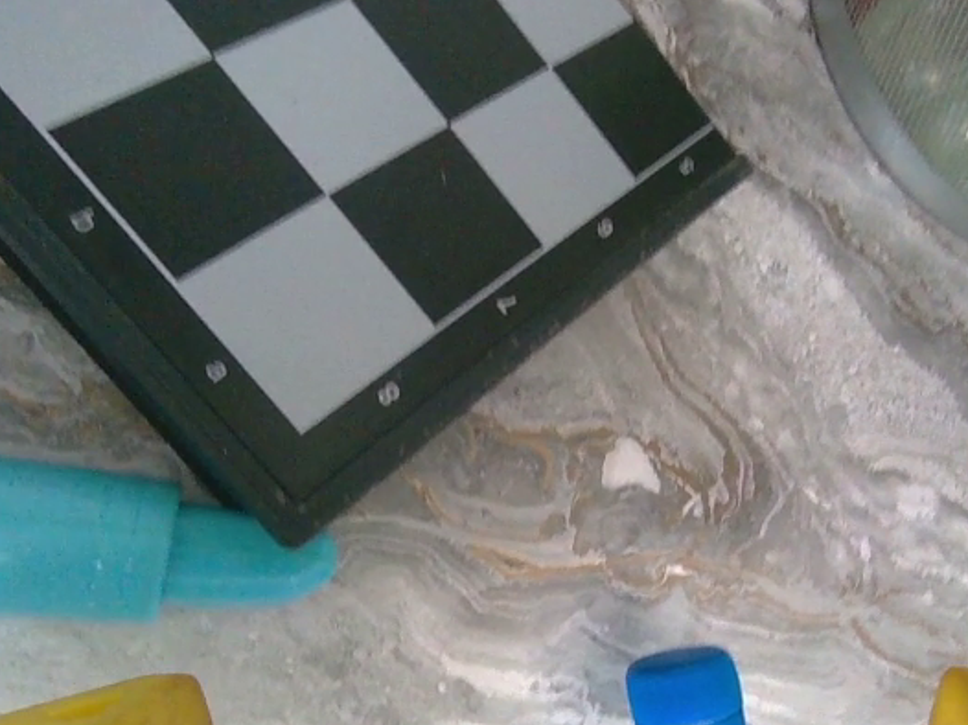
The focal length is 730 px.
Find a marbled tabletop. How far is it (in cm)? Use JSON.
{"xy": [840, 495], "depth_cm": 27.1}
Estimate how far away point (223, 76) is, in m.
0.16
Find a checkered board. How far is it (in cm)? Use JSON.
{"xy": [326, 203], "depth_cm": 16.8}
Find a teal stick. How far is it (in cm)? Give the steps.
Pixel: (89, 543)
Opposite edges: (140, 621), (149, 477)
Apparent size = √((149 − 140)² + (621 − 477)²) = 144 px
Physical size ≈ 3.0 cm
Distance = focal length × physical size ÷ apparent size = 730 × 3.0 ÷ 144 = 15.2 cm
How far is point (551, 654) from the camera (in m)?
0.21
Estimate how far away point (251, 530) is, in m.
0.16
